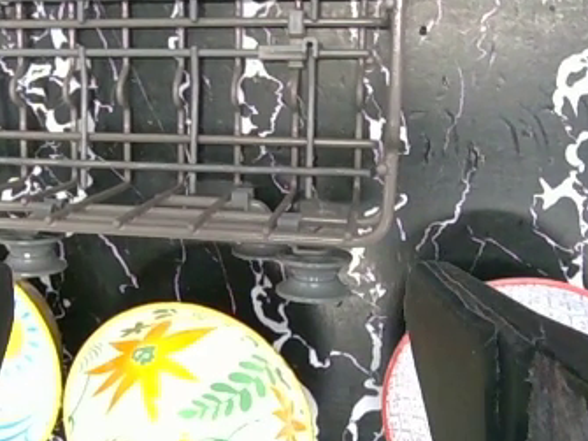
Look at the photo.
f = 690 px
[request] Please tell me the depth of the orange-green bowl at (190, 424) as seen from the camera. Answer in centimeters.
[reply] 37.3 centimeters
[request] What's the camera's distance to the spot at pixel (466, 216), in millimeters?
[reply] 341 millimeters
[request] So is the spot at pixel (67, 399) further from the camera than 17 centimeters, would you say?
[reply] yes
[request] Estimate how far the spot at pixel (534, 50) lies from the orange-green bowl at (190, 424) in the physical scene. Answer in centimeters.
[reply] 25.6 centimeters
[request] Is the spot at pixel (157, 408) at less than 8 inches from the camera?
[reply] no
